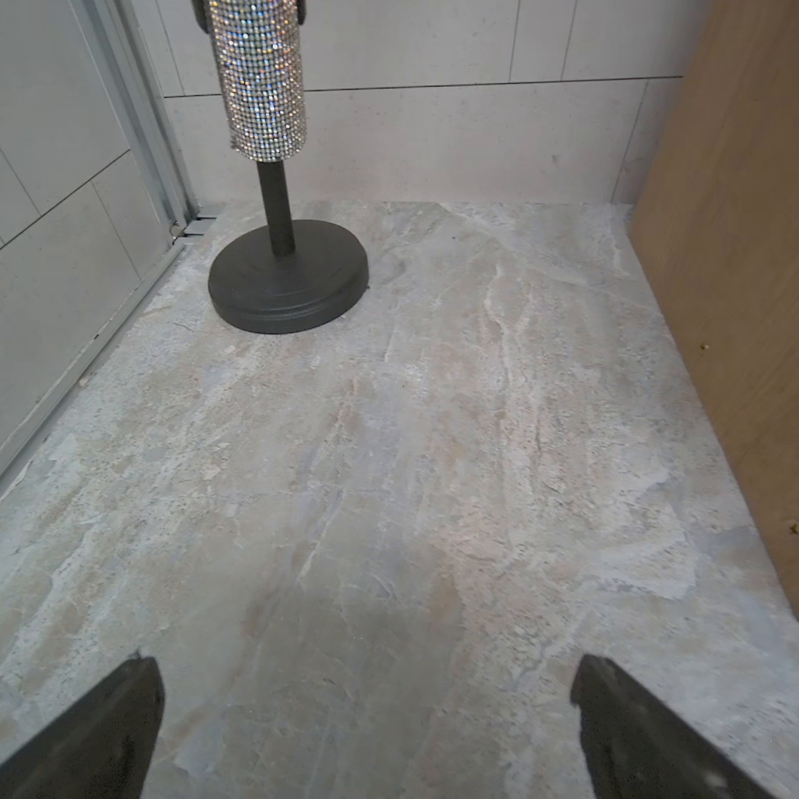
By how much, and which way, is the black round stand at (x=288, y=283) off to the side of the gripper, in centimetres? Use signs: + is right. -5.6
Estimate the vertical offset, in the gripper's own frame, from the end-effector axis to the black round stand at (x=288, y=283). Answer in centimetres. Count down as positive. -2.6
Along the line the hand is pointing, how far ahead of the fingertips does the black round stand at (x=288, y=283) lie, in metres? 0.233
